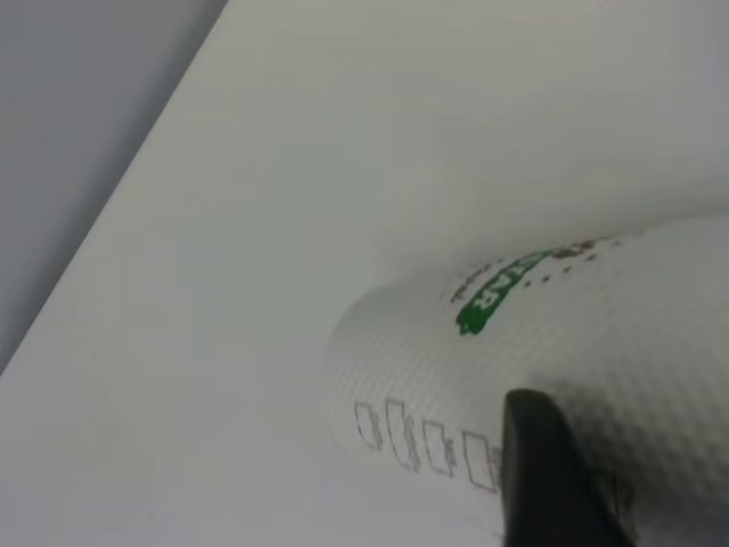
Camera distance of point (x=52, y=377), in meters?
0.442 meters
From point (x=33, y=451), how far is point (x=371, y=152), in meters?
0.348 meters
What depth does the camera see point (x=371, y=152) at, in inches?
10.3 inches
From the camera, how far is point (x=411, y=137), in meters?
0.249 meters
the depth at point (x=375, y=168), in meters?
0.261 meters
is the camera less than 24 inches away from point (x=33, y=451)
yes
